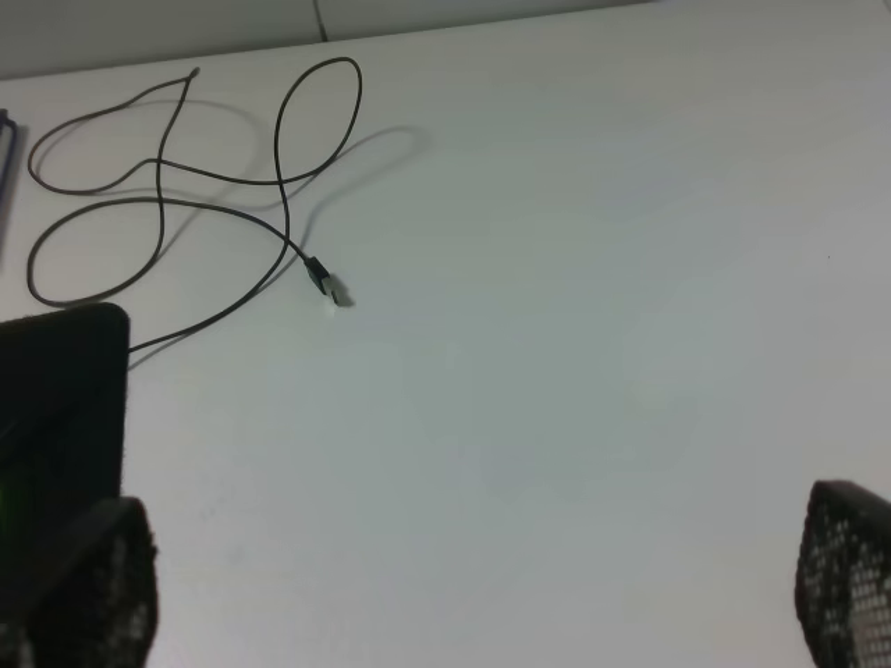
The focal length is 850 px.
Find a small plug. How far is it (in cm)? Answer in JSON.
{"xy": [316, 270], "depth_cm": 48.7}
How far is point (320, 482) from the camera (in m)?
0.416
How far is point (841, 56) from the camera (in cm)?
59.5
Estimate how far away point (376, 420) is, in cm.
43.6
